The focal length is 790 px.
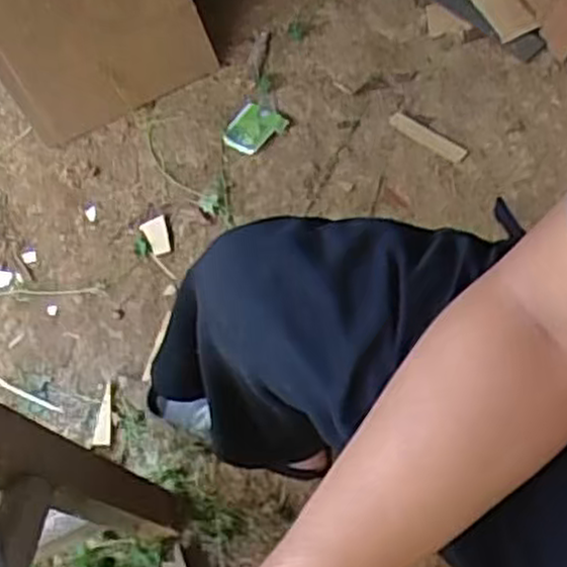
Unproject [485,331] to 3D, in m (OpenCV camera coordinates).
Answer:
(0.114, 0.027, 0.449)

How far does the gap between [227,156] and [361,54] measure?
28.9cm

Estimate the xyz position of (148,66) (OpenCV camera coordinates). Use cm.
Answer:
(-21.1, -33.8, 120.1)

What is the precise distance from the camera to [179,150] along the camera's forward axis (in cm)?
122.4

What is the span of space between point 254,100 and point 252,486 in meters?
0.60

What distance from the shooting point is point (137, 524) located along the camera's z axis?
3.055 ft

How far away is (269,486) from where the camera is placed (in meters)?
1.06

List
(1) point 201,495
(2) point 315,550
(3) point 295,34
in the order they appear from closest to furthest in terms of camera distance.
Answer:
(2) point 315,550 → (1) point 201,495 → (3) point 295,34

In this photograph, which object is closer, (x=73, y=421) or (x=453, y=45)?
(x=73, y=421)

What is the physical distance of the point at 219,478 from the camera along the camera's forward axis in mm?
1060

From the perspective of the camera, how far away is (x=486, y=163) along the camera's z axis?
1201 millimetres

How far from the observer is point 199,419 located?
1.03 meters

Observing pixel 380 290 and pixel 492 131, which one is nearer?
pixel 380 290

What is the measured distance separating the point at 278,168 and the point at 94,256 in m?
0.31

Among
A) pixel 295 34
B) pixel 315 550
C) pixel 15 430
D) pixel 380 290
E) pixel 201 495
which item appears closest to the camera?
pixel 315 550

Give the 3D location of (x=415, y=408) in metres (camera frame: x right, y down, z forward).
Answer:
(0.076, 0.072, 0.458)

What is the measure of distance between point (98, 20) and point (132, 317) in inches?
17.14

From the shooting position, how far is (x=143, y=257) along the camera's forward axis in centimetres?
120.0

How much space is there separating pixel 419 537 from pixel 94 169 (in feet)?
3.04

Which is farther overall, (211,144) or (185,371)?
(211,144)

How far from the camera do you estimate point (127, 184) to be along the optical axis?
1.24 m

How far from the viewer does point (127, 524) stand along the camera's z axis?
3.001 ft

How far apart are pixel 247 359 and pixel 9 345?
0.69 metres
